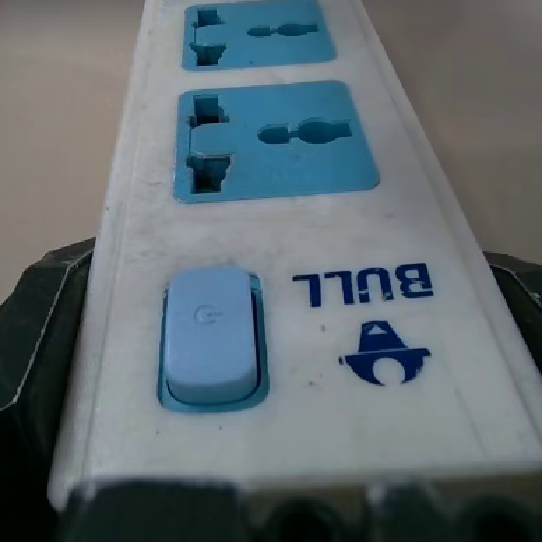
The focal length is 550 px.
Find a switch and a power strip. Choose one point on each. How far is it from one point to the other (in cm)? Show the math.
Switch: at (210, 363), depth ≈ 6.3 cm
Power strip: at (301, 324), depth ≈ 6.8 cm
Gap across the image ≈ 1.2 cm
Depth gap = 6.8 - 6.3 = 0.5 cm
Straight-line distance = √(gap across the image² + depth gap²) = √(1.2² + 0.5²) = 1.3 cm
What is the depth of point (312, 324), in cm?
6.8
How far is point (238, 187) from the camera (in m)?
0.086
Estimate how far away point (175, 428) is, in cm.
6.1
